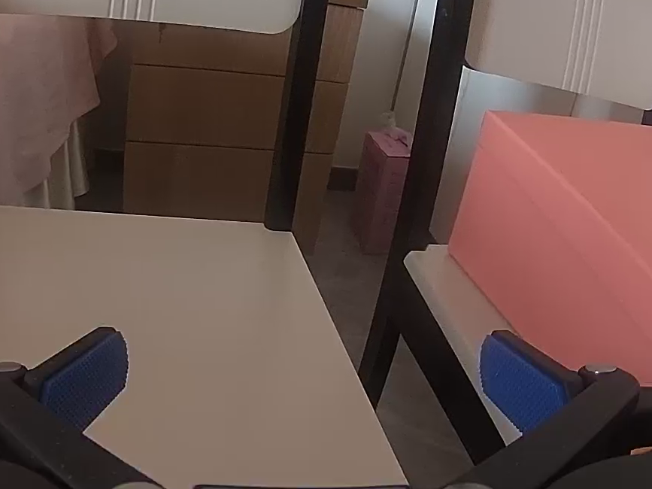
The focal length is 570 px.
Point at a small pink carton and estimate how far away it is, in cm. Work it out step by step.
Location: (385, 185)
Edge pixels: (368, 254), (390, 127)
Size in the image = √((390 - 368)² + (254 - 127)²) = 129 px
True size ≈ 30.5 cm
Distance = focal length × true size / size in the image = 570 × 30.5 / 129 = 134.8 cm
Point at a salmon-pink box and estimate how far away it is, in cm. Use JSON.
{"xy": [648, 245], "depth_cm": 31.2}
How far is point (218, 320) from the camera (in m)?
0.39
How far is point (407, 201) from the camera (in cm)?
55.5
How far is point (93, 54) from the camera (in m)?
1.02
